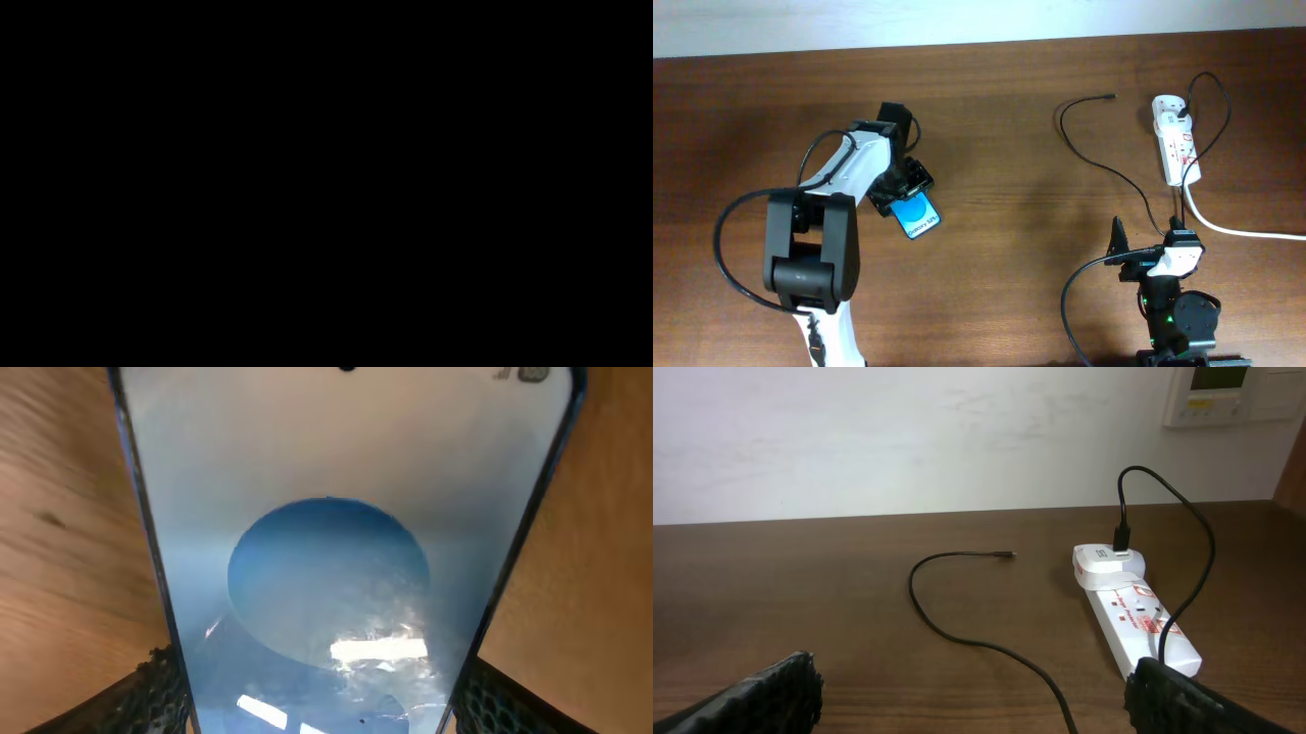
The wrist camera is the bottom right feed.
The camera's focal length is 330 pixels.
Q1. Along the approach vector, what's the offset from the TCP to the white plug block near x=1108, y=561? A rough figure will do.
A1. 24 centimeters

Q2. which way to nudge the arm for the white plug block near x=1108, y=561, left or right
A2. Right

